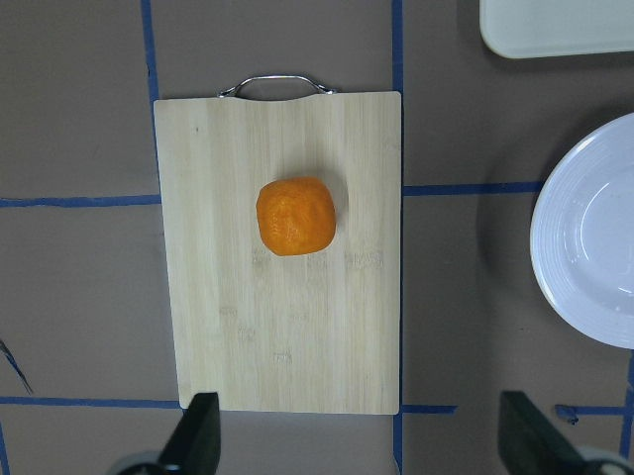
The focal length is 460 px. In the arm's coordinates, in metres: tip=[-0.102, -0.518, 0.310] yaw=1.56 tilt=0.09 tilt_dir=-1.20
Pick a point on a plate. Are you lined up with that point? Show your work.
Plate: at (581, 227)
Spot straight below the gripper: (360, 251)
Offset right in the picture ~ 0.211 m
Offset up in the picture ~ 0.021 m
Picture right, in the arm's axes = (cos(yaw), sin(yaw)) = (cos(1.56), sin(1.56)) = (0.011, 1.000)
Picture up, in the arm's axes = (-sin(yaw), cos(yaw)) = (-1.000, 0.011)
Move = offset right * picture right + offset up * picture up = 0.211 * (0.011, 1.000) + 0.021 * (-1.000, 0.011) = (-0.019, 0.211) m
Goal = tip + move = (-0.102, -0.518) + (-0.019, 0.211) = (-0.121, -0.307) m
Length of the move = sqrt((-0.019)**2 + 0.211**2) = 0.212 m
Lined up (within 0.02 m)? 0.212 >= 0.02, so no
